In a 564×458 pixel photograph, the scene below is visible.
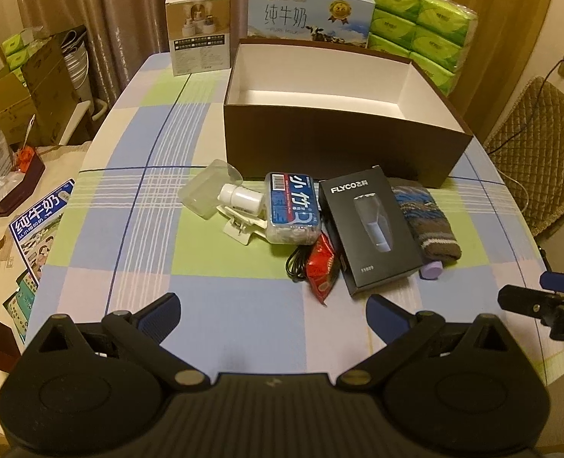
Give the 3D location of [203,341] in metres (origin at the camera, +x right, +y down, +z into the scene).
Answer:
(-0.078, 0.113, 0.263)

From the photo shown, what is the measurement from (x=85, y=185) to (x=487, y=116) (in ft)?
4.189

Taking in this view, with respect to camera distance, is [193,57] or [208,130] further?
[193,57]

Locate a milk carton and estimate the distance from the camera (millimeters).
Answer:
(308, 15), 484 millimeters

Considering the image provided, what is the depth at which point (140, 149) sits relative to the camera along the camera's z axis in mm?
408

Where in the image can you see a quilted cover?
[537,137]

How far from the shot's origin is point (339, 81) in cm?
50.0

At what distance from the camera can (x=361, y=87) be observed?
510mm

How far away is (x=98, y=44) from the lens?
1041 millimetres

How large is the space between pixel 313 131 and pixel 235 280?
19.4cm

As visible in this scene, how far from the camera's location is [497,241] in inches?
14.36

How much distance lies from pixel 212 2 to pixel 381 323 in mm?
604

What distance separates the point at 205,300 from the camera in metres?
0.288

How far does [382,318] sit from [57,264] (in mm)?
377

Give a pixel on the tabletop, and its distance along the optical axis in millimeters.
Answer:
(136, 146), 412 millimeters

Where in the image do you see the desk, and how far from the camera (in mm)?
(243, 290), 299 mm

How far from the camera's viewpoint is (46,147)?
0.778 meters

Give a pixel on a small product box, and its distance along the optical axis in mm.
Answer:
(200, 31), 467 mm

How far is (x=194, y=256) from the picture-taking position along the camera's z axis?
0.316 m

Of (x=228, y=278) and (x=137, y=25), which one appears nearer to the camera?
(x=228, y=278)

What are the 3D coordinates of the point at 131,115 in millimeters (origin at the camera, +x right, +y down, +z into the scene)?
(-284, -216, 455)

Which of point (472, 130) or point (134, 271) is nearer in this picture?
point (134, 271)
